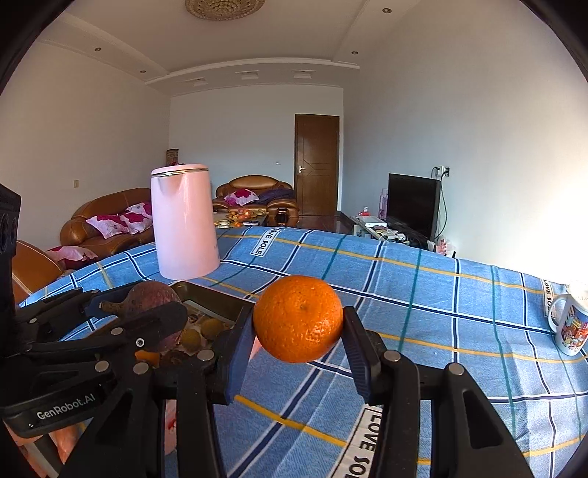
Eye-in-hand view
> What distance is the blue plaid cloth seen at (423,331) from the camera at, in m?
0.26 meters
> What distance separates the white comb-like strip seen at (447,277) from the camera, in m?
can't see any white comb-like strip
